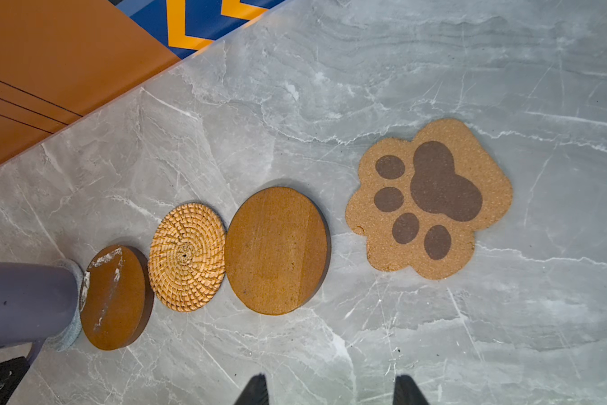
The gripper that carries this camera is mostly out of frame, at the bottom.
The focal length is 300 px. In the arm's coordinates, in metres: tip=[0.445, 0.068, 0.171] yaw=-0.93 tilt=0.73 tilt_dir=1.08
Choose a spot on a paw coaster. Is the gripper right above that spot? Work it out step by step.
Paw coaster: at (434, 191)
Where the gripper would land: (410, 327)
Error right in the picture ≈ 0.024 m
Error up in the picture ≈ 0.098 m
Picture right, in the arm's axes = (cos(yaw), sin(yaw)) = (cos(-0.93), sin(-0.93)) = (0.598, -0.802)
Picture up, in the arm's axes = (-sin(yaw), cos(yaw)) = (0.802, 0.598)
Move = error right × picture right + error up × picture up = 0.024 × (0.598, -0.802) + 0.098 × (0.802, 0.598) = (0.093, 0.039) m
Target = tip + move = (0.445, 0.068) + (0.093, 0.039) = (0.538, 0.107) m
Length of the move = √(0.093² + 0.039²) = 0.101 m
Lined up (within 0.02 m)? 0.101 ≥ 0.02, so no
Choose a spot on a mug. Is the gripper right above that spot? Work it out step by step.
Mug: at (4, 304)
Where the gripper would land: (410, 327)
Error right in the picture ≈ -0.391 m
Error up in the picture ≈ 0.010 m
Picture right, in the arm's axes = (cos(yaw), sin(yaw)) = (cos(-0.93), sin(-0.93)) = (0.598, -0.802)
Picture up, in the arm's axes = (-sin(yaw), cos(yaw)) = (0.802, 0.598)
Move = error right × picture right + error up × picture up = -0.391 × (0.598, -0.802) + 0.010 × (0.802, 0.598) = (-0.226, 0.320) m
Target = tip + move = (0.445, 0.068) + (-0.226, 0.320) = (0.219, 0.388) m
Length of the move = √((-0.226)² + 0.320²) = 0.392 m
Lined up (within 0.02 m)? 0.392 ≥ 0.02, so no
